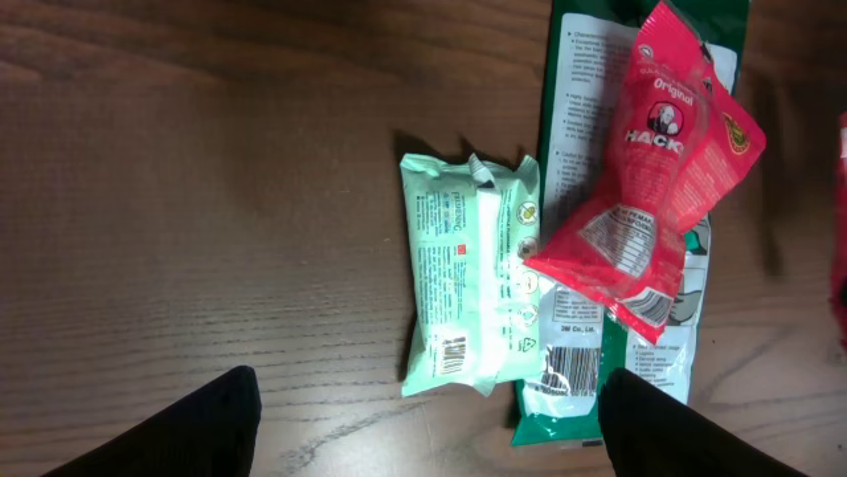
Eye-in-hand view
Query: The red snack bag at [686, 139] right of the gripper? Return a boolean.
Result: true
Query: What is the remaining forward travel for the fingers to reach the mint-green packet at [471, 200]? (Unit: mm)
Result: 136 mm
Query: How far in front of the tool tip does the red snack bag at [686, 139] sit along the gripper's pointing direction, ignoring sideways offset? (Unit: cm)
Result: 14.1 cm
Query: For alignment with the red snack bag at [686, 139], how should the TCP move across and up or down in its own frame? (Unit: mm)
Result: right 129 mm, up 23 mm
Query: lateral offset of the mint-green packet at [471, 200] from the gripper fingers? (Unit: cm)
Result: right 2.3 cm
